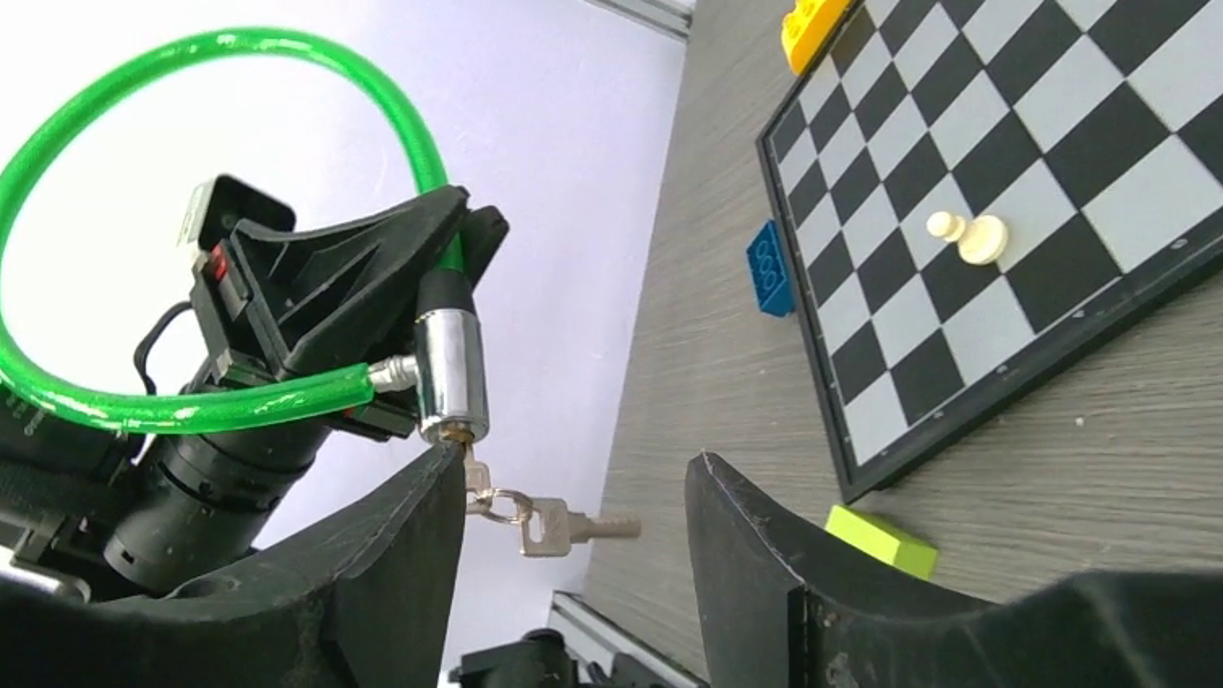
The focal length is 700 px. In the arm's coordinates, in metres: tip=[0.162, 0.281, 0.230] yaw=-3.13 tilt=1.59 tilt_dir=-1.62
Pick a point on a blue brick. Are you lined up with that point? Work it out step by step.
Blue brick: at (763, 251)
Where the gripper would land, going straight down: (1203, 607)
Offset right in the picture ≈ -0.117 m
Offset up in the picture ≈ 0.315 m
Picture right, in the arm's axes = (cos(yaw), sin(yaw)) = (cos(-3.13), sin(-3.13)) = (-1.000, -0.012)
Picture up, in the arm's axes = (-sin(yaw), cos(yaw)) = (0.012, -1.000)
Move = offset right · picture right + offset up · picture up = -0.117 · (-1.000, -0.012) + 0.315 · (0.012, -1.000) = (0.121, -0.314) m
New position = tip + move = (0.162, 0.281) + (0.121, -0.314) = (0.283, -0.033) m
Distance to move = √(0.121² + (-0.314)²) = 0.337 m
Lined up (within 0.02 m)? 0.337 ≥ 0.02, so no
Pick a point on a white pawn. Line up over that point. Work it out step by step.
White pawn: at (977, 235)
Where the gripper would land, going straight down: (1203, 607)
Offset right in the picture ≈ 0.010 m, after correcting for the viewing angle (in raw pixels, the point is left of the landing spot)
Offset up in the picture ≈ 0.163 m
Picture right, in the arm's axes = (cos(yaw), sin(yaw)) = (cos(-3.13), sin(-3.13)) = (-1.000, -0.012)
Picture up, in the arm's axes = (-sin(yaw), cos(yaw)) = (0.012, -1.000)
Move = offset right · picture right + offset up · picture up = 0.010 · (-1.000, -0.012) + 0.163 · (0.012, -1.000) = (-0.008, -0.163) m
New position = tip + move = (0.162, 0.281) + (-0.008, -0.163) = (0.154, 0.118) m
Distance to move = √((-0.008)² + (-0.163)²) = 0.163 m
Already lined up (within 0.02 m)? 0.163 ≥ 0.02, so no
